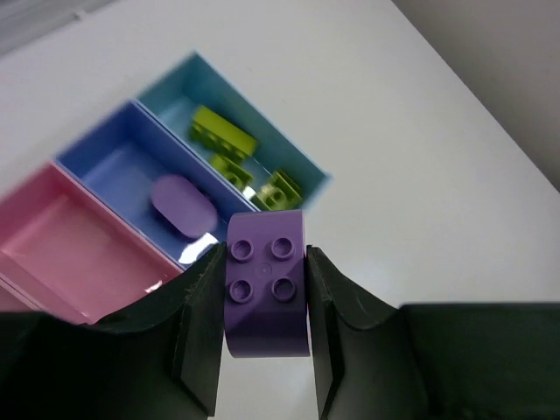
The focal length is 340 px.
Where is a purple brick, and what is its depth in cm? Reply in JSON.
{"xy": [265, 310], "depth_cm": 12.9}
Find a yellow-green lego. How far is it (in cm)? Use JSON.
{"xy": [214, 131], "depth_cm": 32.7}
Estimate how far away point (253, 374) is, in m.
0.320
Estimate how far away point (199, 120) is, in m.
0.324
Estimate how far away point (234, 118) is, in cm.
33.7
